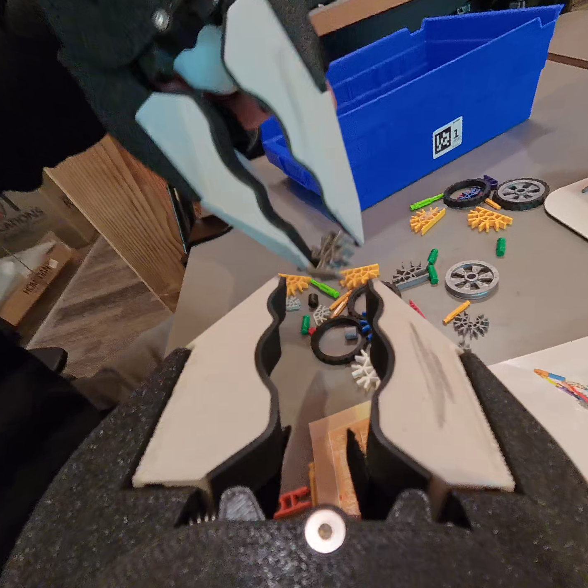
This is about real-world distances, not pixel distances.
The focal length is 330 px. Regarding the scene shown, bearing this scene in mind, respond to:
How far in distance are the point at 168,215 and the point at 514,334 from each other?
0.721m

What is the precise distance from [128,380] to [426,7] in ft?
2.721

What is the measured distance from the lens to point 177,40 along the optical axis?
147 mm

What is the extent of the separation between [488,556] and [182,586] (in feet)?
0.143

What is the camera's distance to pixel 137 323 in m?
1.749

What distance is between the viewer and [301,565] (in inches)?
1.77

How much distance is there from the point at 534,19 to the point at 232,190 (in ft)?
1.259

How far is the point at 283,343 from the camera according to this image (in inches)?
10.79

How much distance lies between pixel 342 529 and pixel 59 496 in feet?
0.165

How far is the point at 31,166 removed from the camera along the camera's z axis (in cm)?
33.1

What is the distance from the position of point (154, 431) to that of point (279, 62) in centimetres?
13.4

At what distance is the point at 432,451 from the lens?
0.206 feet

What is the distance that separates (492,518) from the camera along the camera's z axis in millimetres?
51

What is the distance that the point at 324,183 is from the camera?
14.7cm

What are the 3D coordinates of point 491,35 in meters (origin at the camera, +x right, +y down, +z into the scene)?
(0.241, -0.310, 0.406)

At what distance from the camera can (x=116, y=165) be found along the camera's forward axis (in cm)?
69.7

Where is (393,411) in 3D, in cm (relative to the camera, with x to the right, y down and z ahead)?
(2.3, 2.7, 7.2)

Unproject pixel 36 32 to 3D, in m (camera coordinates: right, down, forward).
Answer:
(-0.163, -0.166, 0.248)
